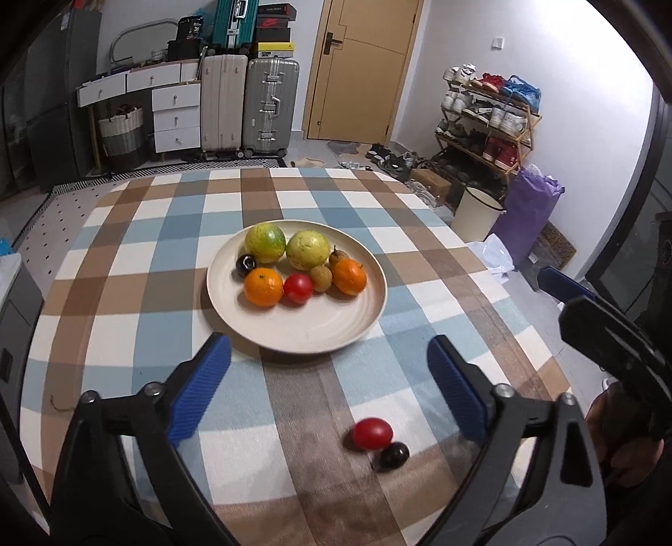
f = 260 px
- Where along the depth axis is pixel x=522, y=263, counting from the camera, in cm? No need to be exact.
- approx. 127cm
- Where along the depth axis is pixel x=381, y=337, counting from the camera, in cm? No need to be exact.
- approx. 27cm
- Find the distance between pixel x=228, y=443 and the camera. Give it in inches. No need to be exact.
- approx. 6in
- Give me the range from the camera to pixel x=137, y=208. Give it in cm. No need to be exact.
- approx. 37cm
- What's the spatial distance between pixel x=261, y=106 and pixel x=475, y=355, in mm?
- approx. 1895mm
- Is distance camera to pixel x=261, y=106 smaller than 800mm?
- no
